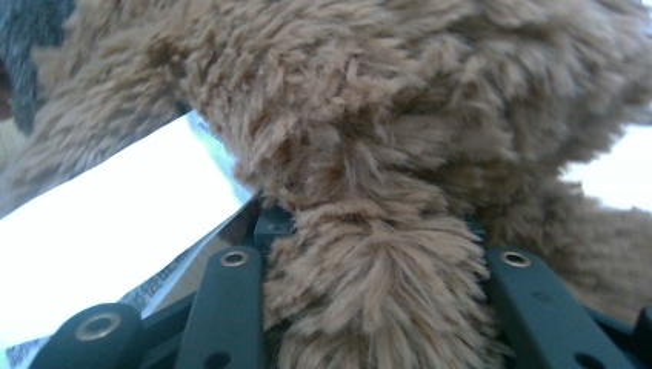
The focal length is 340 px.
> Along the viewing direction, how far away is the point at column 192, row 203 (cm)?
9.4 cm.
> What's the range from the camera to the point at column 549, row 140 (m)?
0.077 m.
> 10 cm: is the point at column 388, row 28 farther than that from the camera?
No.
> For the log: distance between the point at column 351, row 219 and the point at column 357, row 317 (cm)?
2.0 cm.
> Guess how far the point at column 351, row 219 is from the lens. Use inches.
2.9 in.
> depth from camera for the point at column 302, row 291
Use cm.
6.6 cm.
